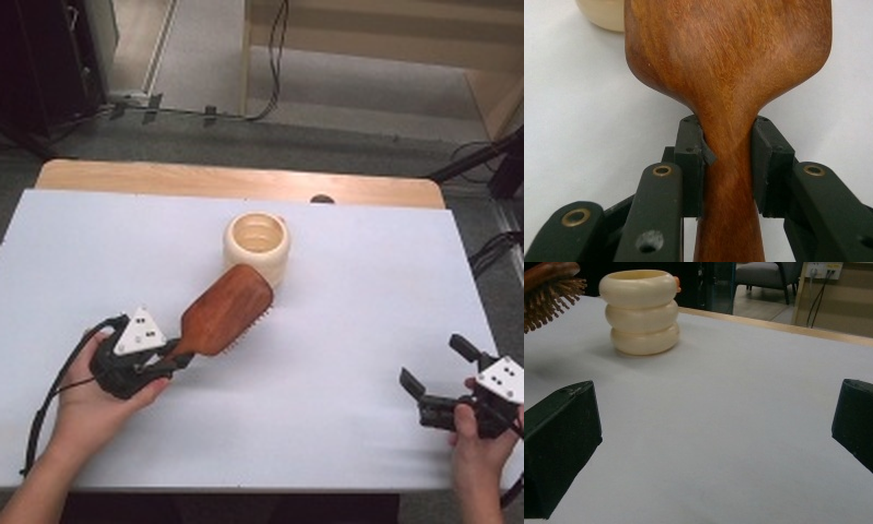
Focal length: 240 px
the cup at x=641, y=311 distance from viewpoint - 301 mm
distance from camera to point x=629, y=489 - 166 mm
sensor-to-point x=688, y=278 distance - 1539 mm
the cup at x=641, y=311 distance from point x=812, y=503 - 273 mm
